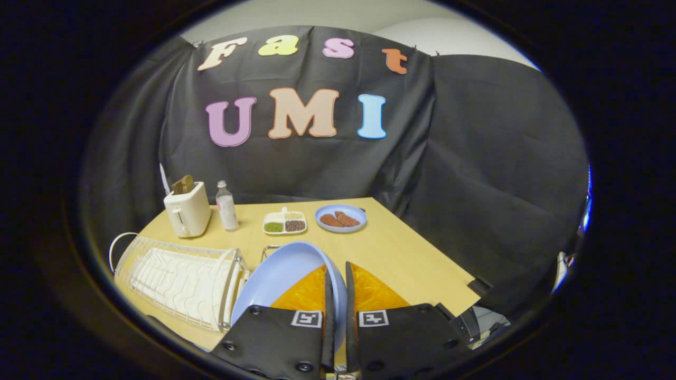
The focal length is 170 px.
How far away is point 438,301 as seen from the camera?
11.22 inches

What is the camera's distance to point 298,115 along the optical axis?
77.0cm

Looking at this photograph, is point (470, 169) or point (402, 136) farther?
point (402, 136)

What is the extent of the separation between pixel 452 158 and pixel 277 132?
3.162 ft

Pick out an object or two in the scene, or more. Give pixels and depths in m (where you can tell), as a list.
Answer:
- cream toaster (186, 215)
- black cloth wall (475, 158): 0.671 m
- white divided tray (285, 222): 0.600 m
- bench (401, 253): 0.475 m
- small clear bottle (227, 207)
- light blue plate (280, 269)

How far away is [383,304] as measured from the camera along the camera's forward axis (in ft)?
0.235

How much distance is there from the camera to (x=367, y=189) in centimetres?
95.6

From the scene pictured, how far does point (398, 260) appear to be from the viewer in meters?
0.443

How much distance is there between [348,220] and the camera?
25.04 inches

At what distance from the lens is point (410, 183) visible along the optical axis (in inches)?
41.43

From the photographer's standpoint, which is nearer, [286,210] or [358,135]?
[286,210]

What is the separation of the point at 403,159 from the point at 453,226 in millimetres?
545

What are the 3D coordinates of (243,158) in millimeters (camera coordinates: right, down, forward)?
(-506, -230, 777)

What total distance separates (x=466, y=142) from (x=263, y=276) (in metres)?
1.053

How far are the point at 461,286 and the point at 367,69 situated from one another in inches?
48.53

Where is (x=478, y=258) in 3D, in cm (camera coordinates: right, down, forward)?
(70.7, 36.1, 61.9)

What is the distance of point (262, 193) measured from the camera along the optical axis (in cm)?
87.2

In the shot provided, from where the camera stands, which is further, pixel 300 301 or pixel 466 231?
pixel 466 231
